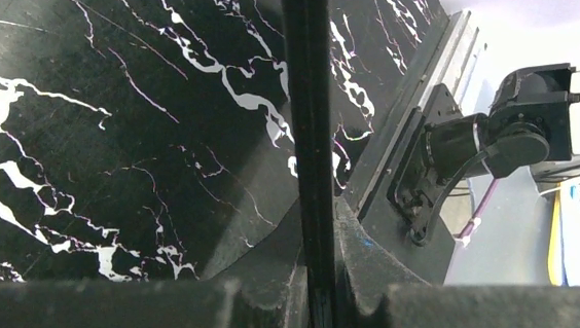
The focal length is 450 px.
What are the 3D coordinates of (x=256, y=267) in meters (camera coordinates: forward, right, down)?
(0.085, -0.006, 0.020)

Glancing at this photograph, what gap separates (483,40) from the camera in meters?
0.66

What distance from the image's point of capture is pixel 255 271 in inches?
3.28

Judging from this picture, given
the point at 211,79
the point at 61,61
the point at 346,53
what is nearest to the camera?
the point at 61,61

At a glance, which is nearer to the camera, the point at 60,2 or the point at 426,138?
the point at 60,2

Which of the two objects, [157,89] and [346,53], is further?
[346,53]

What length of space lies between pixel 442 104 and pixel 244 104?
0.29 m

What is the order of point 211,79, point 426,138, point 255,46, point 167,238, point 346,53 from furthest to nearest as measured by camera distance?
point 426,138, point 346,53, point 255,46, point 211,79, point 167,238

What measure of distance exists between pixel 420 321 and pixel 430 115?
47.1cm

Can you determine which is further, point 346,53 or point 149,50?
point 346,53

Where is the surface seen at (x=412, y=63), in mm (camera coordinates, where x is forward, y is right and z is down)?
(490, 139, -114)

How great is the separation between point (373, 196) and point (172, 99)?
0.633ft

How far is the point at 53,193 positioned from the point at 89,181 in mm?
17

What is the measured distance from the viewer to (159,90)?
10.32 inches

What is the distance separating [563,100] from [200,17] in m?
0.29

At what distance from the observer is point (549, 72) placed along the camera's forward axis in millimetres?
374

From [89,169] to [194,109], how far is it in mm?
73

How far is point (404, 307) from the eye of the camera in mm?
32

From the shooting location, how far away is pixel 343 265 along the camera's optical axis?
3.33 inches

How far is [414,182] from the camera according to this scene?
0.42 m

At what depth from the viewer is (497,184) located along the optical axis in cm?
58.2

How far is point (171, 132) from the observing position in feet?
0.86

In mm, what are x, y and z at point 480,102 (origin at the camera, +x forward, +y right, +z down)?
(608, 271, -88)
